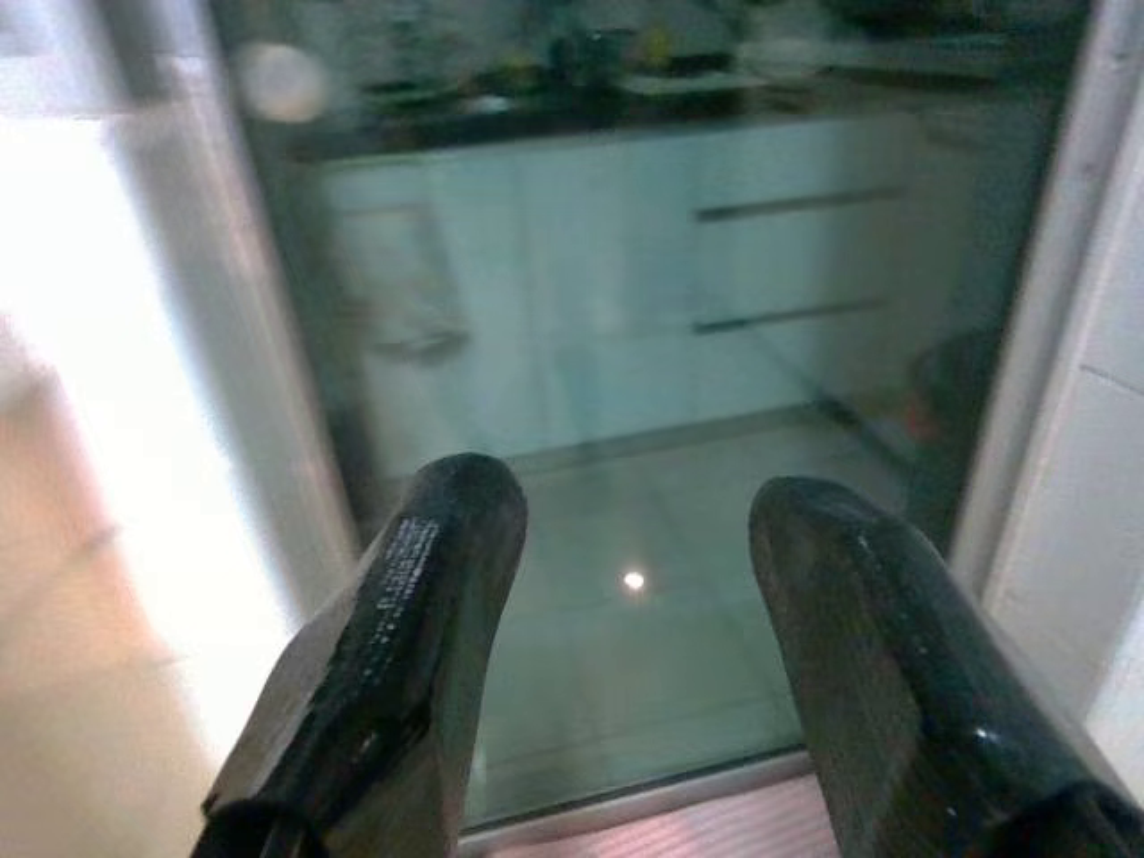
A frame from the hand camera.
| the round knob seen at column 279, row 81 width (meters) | 0.052 |
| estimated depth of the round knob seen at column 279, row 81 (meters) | 0.445 |
